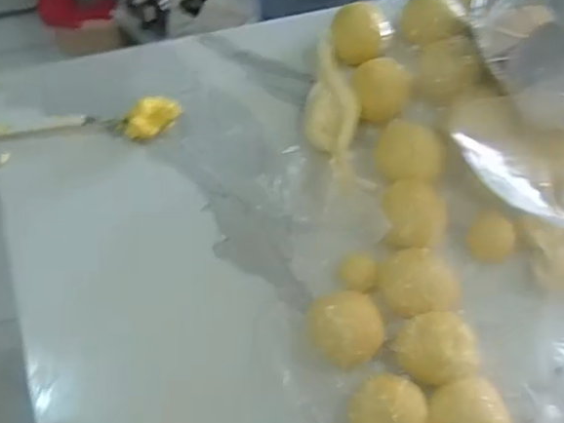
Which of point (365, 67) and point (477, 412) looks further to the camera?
point (365, 67)

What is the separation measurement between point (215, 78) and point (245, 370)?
323mm

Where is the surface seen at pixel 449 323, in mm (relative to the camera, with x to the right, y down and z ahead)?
(145, 98, 481)

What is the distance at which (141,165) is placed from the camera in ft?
1.938

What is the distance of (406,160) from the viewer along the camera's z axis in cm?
55.5

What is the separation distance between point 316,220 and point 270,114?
147 millimetres

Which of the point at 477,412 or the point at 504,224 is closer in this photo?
the point at 477,412

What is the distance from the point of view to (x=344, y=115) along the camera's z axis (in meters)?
0.598

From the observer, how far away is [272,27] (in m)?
0.671

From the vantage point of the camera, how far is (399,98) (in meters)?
0.627

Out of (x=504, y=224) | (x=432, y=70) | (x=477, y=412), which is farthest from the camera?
(x=432, y=70)

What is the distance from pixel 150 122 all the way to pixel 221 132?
0.240 ft

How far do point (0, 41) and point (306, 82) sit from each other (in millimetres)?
1254

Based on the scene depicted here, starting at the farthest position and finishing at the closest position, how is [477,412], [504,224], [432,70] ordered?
[432,70] > [504,224] > [477,412]

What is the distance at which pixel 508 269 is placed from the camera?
54.9 centimetres

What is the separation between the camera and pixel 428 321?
0.482m

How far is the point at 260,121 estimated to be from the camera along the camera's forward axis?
2.064 ft

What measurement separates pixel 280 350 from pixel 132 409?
14.1 centimetres

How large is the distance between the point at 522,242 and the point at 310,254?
0.203 meters

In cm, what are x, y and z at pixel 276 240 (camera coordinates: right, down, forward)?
(-0.4, 3.1, 55.5)

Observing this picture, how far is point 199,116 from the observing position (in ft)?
2.069

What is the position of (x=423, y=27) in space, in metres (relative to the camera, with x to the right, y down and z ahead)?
(0.150, -0.190, 0.635)
